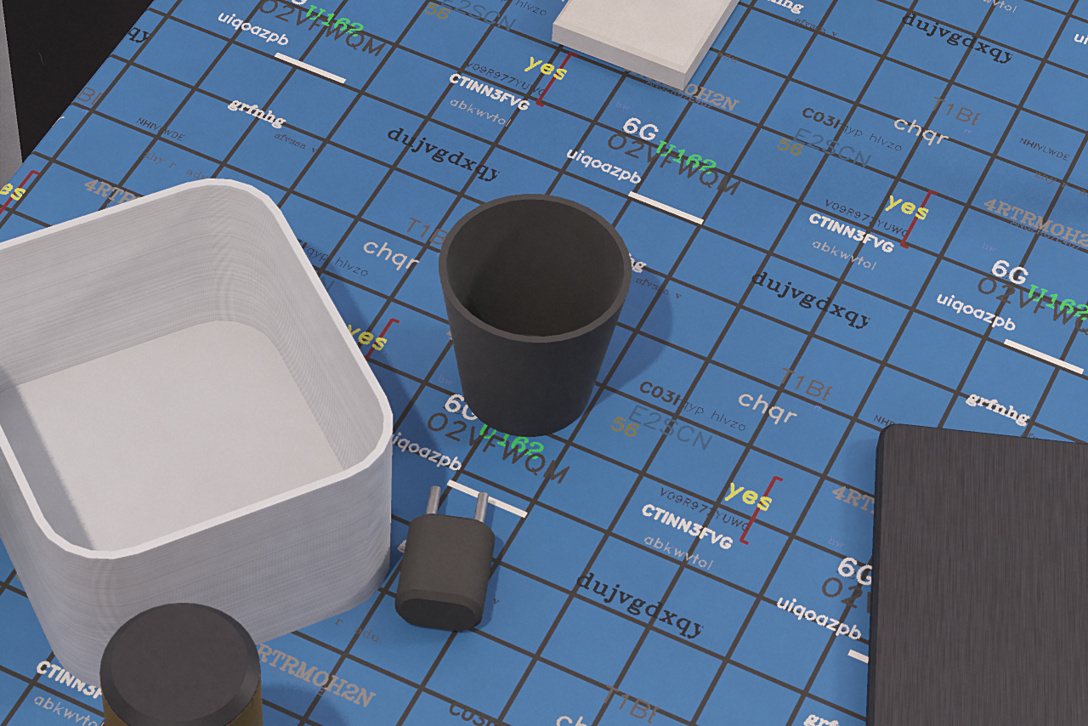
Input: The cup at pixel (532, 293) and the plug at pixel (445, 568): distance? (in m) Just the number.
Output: 0.14
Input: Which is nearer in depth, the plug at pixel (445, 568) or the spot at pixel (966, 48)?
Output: plug at pixel (445, 568)
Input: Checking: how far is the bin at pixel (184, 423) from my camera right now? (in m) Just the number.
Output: 1.24
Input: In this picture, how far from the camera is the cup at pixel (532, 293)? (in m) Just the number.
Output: 1.26
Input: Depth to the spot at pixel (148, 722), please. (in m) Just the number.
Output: 1.00
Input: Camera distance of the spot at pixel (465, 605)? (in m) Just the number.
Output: 1.17
